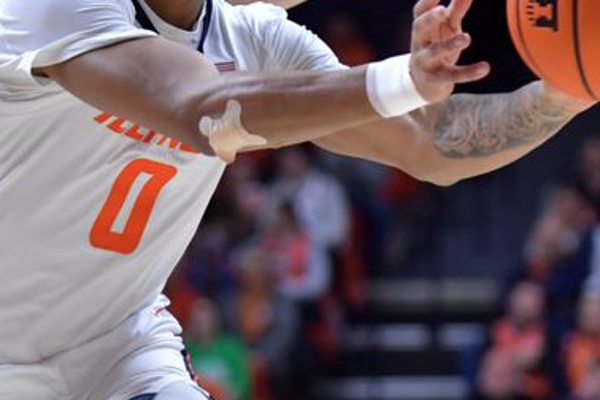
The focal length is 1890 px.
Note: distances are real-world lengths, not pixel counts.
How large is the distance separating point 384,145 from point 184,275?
8.60 metres

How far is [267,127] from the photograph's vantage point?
360 centimetres

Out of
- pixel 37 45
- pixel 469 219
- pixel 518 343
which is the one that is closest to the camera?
pixel 37 45

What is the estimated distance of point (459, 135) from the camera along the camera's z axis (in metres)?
4.14

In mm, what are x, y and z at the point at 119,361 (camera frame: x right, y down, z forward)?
(-421, 376, 4420)

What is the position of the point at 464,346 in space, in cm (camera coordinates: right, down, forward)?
(112, 100, 1299)

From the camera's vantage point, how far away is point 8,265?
4304 millimetres

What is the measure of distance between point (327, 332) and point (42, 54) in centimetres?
916

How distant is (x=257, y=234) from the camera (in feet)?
43.2

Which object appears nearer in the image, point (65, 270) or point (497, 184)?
point (65, 270)

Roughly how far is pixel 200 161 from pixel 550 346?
7342mm

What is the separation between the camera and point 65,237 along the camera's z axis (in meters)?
4.28

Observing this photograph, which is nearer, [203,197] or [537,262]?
[203,197]

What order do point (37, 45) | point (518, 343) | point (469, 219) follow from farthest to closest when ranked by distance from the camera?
point (469, 219)
point (518, 343)
point (37, 45)

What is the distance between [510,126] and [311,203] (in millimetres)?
9138

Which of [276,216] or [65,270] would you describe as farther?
[276,216]

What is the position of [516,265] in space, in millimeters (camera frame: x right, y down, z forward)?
(1531, 464, 13400)

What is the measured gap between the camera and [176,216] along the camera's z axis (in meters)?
4.43

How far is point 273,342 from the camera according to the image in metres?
12.3

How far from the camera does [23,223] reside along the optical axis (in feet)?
14.0

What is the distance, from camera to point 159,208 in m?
4.36

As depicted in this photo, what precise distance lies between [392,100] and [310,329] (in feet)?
30.9

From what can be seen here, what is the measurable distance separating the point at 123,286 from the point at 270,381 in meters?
7.89
